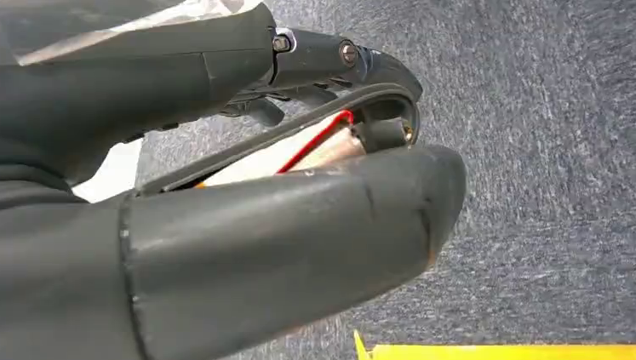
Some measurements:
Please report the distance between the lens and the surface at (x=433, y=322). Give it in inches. approximately 14.8 in
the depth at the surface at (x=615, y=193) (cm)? approximately 31.6 cm
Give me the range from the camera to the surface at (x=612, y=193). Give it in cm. approximately 31.7 cm
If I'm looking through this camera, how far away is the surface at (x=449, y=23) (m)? approximately 0.467 m
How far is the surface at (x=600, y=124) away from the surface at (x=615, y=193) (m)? approximately 0.066 m
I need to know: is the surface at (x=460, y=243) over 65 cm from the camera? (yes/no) no
